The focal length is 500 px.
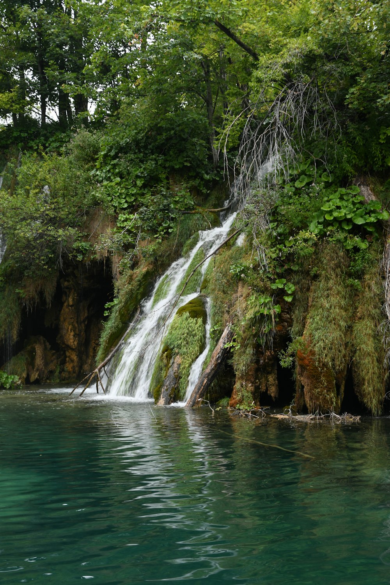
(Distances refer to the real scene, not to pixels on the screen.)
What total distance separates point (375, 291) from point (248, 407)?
9.04ft

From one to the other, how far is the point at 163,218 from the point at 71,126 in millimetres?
9785

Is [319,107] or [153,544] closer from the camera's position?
[153,544]

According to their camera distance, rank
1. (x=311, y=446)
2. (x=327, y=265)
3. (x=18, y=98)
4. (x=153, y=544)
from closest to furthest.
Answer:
(x=153, y=544), (x=311, y=446), (x=327, y=265), (x=18, y=98)

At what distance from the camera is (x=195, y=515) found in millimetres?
3168

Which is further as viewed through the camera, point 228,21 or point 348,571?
point 228,21

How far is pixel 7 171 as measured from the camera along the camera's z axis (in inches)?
786

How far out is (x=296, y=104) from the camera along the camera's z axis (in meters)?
9.59

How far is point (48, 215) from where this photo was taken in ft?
51.7

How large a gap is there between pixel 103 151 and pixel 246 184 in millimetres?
8911

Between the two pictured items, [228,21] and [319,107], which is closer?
[319,107]

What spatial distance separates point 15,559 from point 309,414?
19.0ft

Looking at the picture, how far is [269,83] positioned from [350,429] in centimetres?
639

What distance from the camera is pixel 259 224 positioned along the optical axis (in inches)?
363

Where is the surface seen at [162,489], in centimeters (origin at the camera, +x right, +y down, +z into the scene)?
(-25, 151, 382)

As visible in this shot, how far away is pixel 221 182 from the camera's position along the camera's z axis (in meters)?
16.6

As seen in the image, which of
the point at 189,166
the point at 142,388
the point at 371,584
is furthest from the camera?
the point at 189,166

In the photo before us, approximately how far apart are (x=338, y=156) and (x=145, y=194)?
790cm

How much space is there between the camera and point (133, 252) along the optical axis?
14.6 meters

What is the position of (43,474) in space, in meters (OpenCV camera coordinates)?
(-1.32, 1.58, 4.34)

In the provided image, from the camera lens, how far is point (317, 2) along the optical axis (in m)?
8.66

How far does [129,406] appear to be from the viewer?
9484 mm

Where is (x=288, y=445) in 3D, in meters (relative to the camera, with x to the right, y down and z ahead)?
(1.02, 1.67, 5.42)
